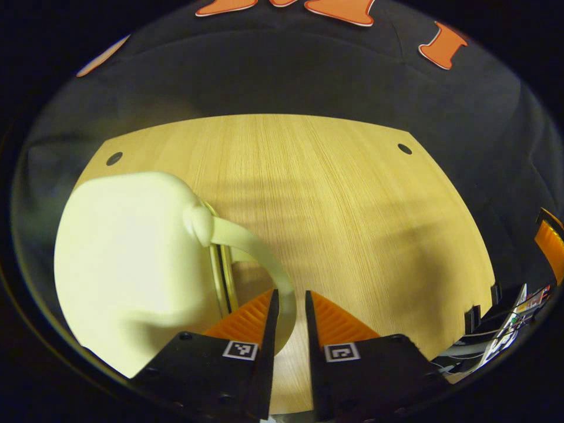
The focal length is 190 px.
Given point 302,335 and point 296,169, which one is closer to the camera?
point 302,335

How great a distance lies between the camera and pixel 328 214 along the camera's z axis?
0.345 metres

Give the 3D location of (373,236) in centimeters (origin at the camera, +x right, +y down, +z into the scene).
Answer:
(17.0, 5.3, 31.8)

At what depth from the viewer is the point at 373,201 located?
1.201 feet

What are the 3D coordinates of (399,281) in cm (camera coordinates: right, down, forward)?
(20.5, 14.0, 26.3)

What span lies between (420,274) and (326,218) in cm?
22.8

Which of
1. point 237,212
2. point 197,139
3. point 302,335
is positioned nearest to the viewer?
point 302,335

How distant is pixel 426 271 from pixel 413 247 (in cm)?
6.4

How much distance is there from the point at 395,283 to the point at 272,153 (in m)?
0.419

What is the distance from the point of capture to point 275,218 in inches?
13.16

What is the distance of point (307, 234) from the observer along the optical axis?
1.041 feet

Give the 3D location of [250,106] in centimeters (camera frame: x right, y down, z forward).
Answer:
(-10.2, -36.7, 48.8)

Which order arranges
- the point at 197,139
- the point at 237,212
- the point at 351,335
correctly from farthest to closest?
1. the point at 197,139
2. the point at 237,212
3. the point at 351,335

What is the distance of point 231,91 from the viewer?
416 millimetres

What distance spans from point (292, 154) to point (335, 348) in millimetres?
449

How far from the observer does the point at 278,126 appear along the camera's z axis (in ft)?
1.665

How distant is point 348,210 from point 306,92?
390 millimetres

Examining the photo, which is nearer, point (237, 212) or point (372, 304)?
point (372, 304)

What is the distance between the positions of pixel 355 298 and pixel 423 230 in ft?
0.762

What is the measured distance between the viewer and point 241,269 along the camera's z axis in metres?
0.271

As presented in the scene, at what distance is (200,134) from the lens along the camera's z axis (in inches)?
18.57

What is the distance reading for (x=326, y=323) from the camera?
0.091 metres

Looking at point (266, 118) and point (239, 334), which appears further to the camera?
point (266, 118)
